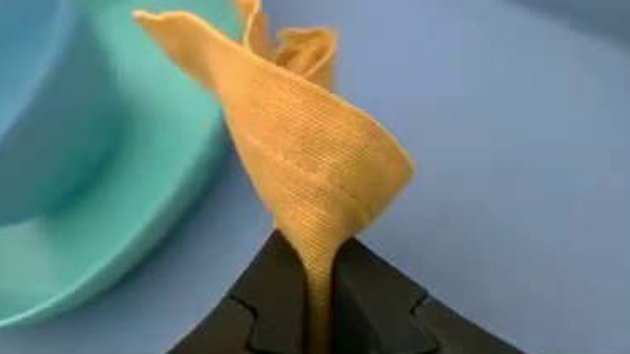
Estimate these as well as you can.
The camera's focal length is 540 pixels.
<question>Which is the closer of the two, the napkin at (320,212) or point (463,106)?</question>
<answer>napkin at (320,212)</answer>
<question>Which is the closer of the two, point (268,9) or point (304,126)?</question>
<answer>point (304,126)</answer>
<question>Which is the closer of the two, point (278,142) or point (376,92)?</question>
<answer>point (278,142)</answer>
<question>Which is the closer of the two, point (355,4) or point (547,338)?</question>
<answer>point (547,338)</answer>
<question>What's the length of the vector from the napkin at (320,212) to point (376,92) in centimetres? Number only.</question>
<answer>15.8</answer>
